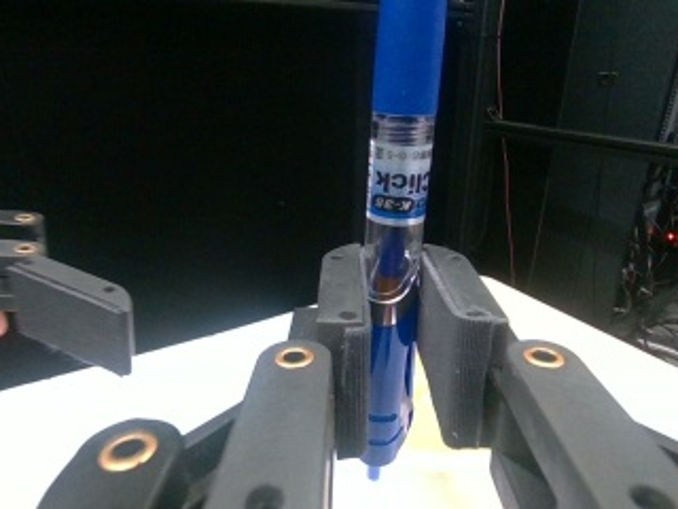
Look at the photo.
**What depth would a depth sensor at the camera report for the pen? [mm] Just the number. (Use 'unknown' if it's out of view.)**
74

**How far apart, point to point, are pixel (195, 266) and pixel (458, 295)? [mm] Just the number.**
1049

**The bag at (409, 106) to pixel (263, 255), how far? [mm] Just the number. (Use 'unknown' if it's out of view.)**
unknown

**Tell me if pixel (159, 346) is nearer to the camera than 500 mm.**
no

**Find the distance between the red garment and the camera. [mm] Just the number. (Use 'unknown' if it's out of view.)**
unknown

